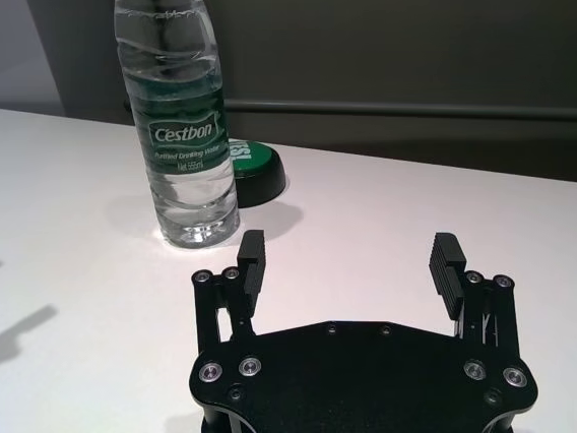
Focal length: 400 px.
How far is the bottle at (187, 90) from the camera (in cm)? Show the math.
Actual size ≈ 6.0 cm
Opposite edges: (131, 104), (222, 82)
Size in the image = √((222 - 131)² + (104 - 82)²) = 94 px
Depth = focal length · actual size / size in the image = 400 · 6.0 / 94 = 25.5 cm
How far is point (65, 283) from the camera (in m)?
0.277
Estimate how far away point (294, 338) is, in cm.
10.9
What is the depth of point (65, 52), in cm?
58.7
